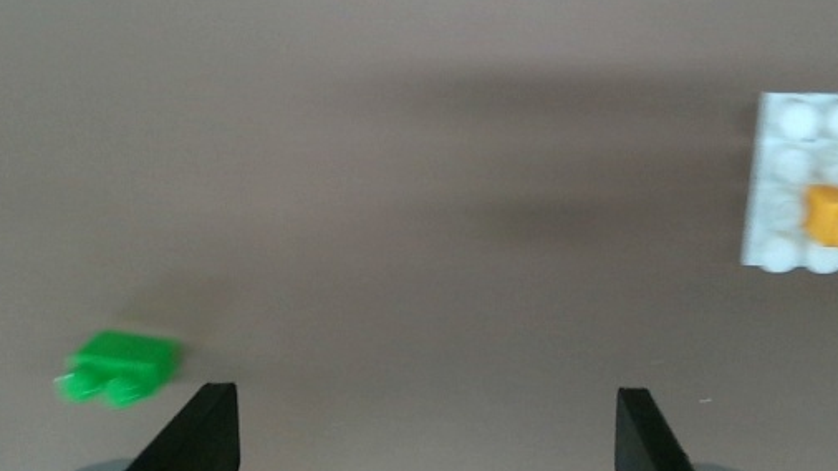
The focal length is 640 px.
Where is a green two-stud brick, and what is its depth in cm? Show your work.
Location: (123, 369)
Edge pixels: (113, 405), (123, 332)
Apparent span = √((123 - 113)² + (405 - 332)²) = 74 px
Physical span ≈ 6.0 cm
Distance from the camera = focal length · physical span / apparent span = 640 · 6.0 / 74 = 51.9 cm
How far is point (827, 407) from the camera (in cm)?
50.1
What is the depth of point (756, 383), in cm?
49.9
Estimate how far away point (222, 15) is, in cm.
44.3
